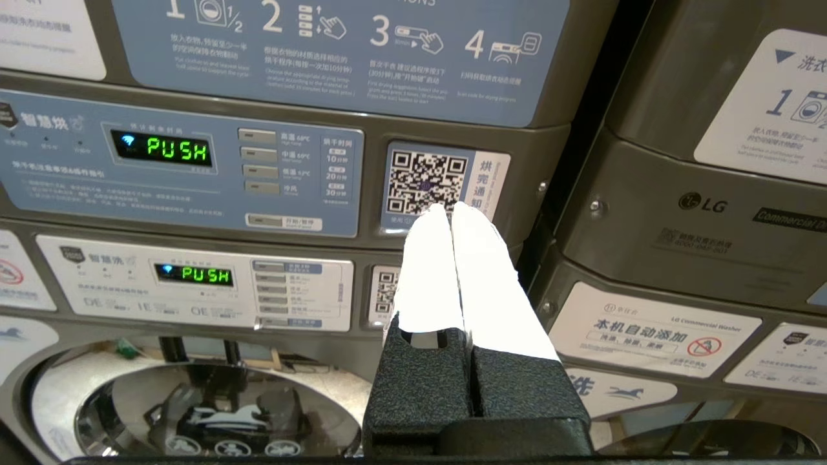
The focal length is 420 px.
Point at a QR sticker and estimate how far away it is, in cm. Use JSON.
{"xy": [426, 184], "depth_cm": 35.1}
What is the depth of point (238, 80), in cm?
28.5
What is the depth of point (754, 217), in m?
0.350
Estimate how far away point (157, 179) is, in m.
0.330
